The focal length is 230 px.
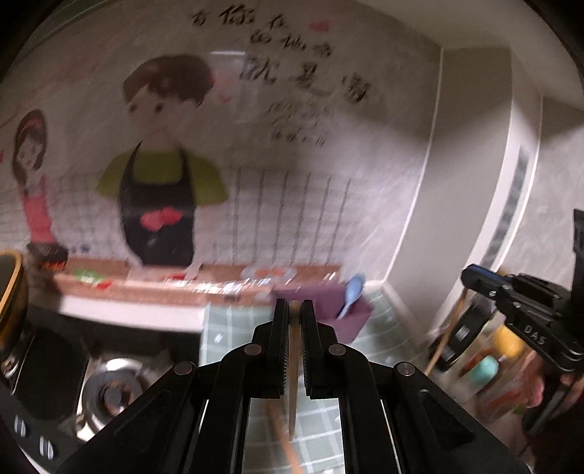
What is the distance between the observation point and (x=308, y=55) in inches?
10.75

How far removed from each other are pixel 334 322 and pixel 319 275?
15.1 cm

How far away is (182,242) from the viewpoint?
401 millimetres

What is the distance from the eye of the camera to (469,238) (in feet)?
1.037

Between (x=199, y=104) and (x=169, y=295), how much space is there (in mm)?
394

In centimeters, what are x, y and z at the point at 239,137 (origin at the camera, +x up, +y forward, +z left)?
(17.7, 32.9, 8.8)

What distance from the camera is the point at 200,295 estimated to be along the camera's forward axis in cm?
45.7

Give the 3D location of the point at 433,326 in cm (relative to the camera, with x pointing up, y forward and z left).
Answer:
(-18.0, 41.0, -31.6)

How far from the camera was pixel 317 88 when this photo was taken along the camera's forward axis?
30.8 cm

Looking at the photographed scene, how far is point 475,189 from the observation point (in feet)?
0.974

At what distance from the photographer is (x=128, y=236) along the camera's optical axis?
364mm

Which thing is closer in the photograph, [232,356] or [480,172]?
[232,356]

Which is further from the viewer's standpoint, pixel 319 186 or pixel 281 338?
pixel 319 186

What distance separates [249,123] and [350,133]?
7.05 inches

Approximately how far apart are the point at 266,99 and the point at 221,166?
5.32 inches

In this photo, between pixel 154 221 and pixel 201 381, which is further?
pixel 154 221

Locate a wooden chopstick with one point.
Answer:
(293, 365)

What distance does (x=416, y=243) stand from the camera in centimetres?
46.3
